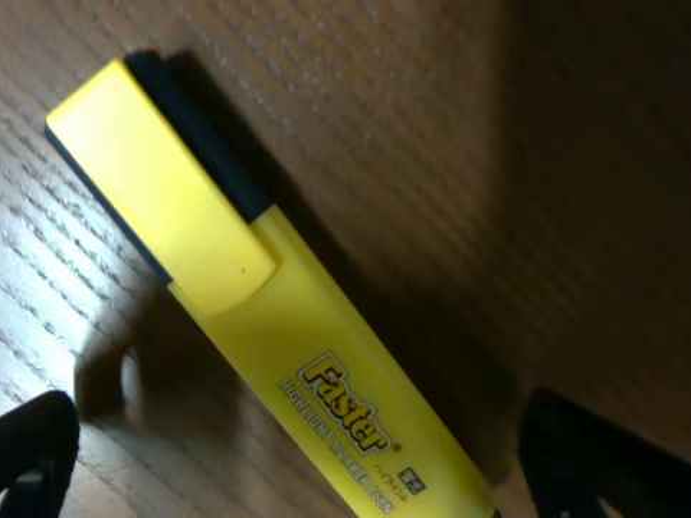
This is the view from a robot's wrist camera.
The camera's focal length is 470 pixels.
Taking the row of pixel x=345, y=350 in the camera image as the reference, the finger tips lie below it.
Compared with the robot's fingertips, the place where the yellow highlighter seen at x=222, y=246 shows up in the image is higher.
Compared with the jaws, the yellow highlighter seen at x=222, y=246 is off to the left.
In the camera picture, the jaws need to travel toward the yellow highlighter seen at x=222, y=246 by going up.
